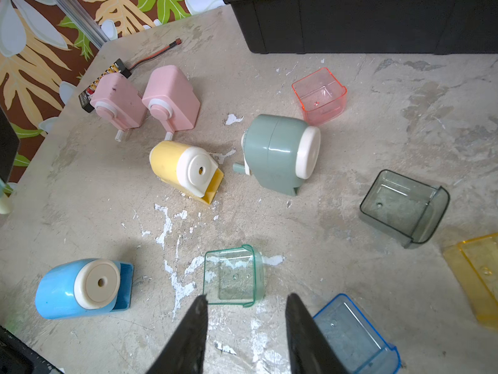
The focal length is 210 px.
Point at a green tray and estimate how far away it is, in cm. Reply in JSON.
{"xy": [232, 275], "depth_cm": 24.9}
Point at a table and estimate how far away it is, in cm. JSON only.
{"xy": [368, 96], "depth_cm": 27.8}
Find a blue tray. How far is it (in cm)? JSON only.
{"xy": [354, 336], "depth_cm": 19.0}
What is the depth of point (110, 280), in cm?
24.8
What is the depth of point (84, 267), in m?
0.23
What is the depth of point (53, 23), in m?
0.61
